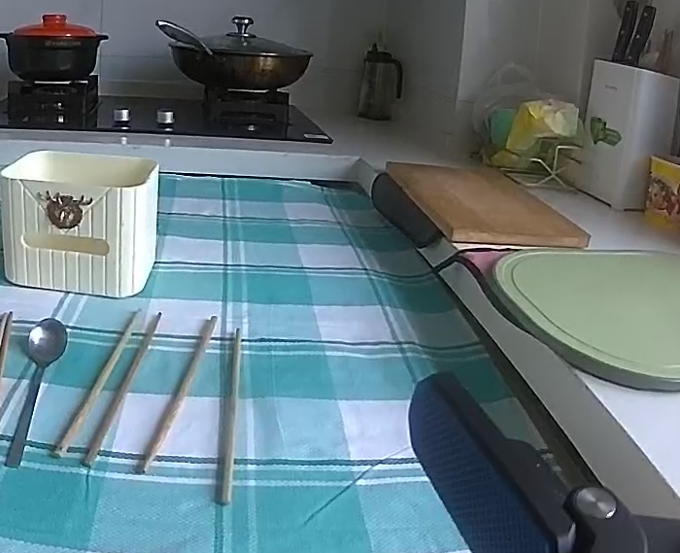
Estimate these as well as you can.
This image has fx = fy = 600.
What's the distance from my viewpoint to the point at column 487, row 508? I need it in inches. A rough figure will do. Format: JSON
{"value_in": 4}
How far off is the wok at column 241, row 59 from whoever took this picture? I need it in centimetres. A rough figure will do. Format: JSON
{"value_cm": 115}
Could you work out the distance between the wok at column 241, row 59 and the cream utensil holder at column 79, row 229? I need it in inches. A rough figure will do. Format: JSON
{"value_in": 28}
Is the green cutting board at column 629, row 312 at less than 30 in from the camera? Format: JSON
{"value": true}
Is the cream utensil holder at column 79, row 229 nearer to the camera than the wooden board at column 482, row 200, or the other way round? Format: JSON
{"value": "cream utensil holder"}
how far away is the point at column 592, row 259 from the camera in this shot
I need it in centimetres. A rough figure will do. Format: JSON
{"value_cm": 71}
